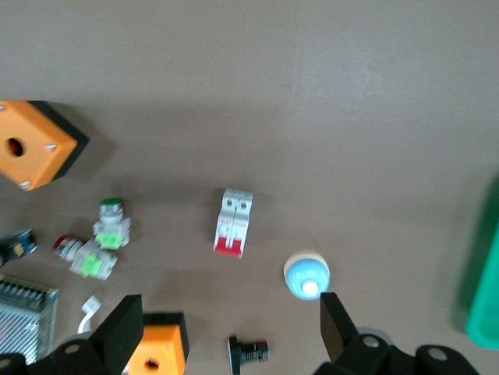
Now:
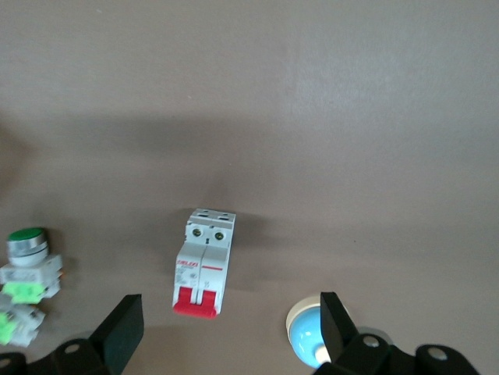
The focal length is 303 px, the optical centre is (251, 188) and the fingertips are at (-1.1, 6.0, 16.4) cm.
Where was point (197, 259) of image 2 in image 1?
[230, 219]
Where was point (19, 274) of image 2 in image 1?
[107, 228]
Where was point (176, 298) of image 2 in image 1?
[216, 243]
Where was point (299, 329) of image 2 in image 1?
[292, 272]
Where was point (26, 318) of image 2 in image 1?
[106, 259]
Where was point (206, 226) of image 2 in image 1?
[235, 199]
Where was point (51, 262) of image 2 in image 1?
[124, 222]
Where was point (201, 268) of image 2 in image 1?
[233, 225]
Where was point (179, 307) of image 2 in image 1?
[218, 249]
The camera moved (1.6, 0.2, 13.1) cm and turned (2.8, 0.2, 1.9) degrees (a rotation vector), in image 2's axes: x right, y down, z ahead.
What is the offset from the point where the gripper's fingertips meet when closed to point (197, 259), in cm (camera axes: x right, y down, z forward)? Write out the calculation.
Match in image 1: (230, 219)
Lens distortion: small
With the camera's turn undone = (230, 219) rotated by (-2.8, -0.2, -1.9) degrees = (230, 235)
Parallax in x = 230 - 197 = 33 px
Pixels from centre = 230 - 251 = -21 px
Depth = (focal length × move right - pixels from centre × move ahead) / parallax = (303 × 1.6 - (-21) × 13.1) / 33 = (484.8 - (-275.1)) / 33 = 759.9 / 33 = 23.0 cm
Right of the camera = (x - centre x) × depth / focal length = (197 - 251) × 23.0 / 303 = -4.1 cm
Down from the camera = (y - centre y) × depth / focal length = (259 - 188) × 23.0 / 303 = 5.4 cm
From the fingertips = (right, down, depth) - fingertips = (-4.1, 5.4, 23.0) - (-1.1, 6.0, 16.4) = (-3.0, -0.6, 6.6) cm
Between the fingers? no
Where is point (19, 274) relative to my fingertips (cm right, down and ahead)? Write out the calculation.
Match in image 1: (107, 228)
Lens distortion: small
With the camera's turn undone = (107, 228) rotated by (-2.8, -0.2, -1.9) degrees = (106, 248)
Parallax in x = 106 - 19 = 87 px
Pixels from centre = 106 - 251 = -145 px
Depth = (focal length × move right - pixels from centre × move ahead) / parallax = (303 × 1.6 - (-145) × 13.1) / 87 = (484.8 - (-1899.5)) / 87 = 2384.3 / 87 = 27.4 cm
Right of the camera ≈ -21.2 cm
Down from the camera ≈ 7.9 cm
From the fingertips = (right, down, depth) - fingertips = (-21.2, 7.9, 27.4) - (-1.1, 6.0, 16.4) = (-20.1, 1.9, 11.0) cm
Between the fingers? no
